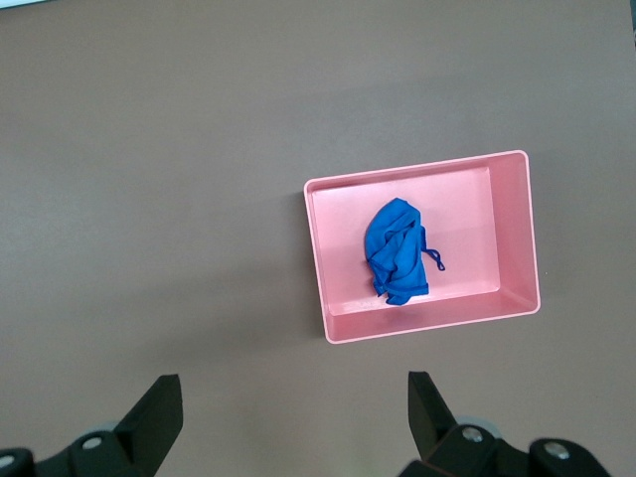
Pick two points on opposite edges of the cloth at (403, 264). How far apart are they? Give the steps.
True size ≈ 14.8 cm
Edges: (379, 211), (417, 294)
Size in the image = √((417 - 379)² + (294 - 211)²) = 91 px
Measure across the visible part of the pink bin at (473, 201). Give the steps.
True size ≈ 33.3 cm
Edges: (315, 262), (533, 232)
Size in the image = √((533 - 315)² + (262 - 232)²) = 220 px
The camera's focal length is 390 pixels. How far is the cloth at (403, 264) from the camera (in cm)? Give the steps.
Depth = focal length · true size / size in the image = 390 · 14.8 / 91 = 63.4 cm
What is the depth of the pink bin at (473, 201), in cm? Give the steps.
Depth = focal length · true size / size in the image = 390 · 33.3 / 220 = 59.0 cm
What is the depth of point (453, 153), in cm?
62.3
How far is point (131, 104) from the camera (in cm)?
60.4
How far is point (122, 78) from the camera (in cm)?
59.9
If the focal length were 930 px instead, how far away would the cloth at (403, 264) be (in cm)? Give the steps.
Depth = focal length · true size / size in the image = 930 · 14.8 / 91 = 151.3 cm
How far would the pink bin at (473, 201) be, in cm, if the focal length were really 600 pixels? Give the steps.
Depth = focal length · true size / size in the image = 600 · 33.3 / 220 = 90.8 cm
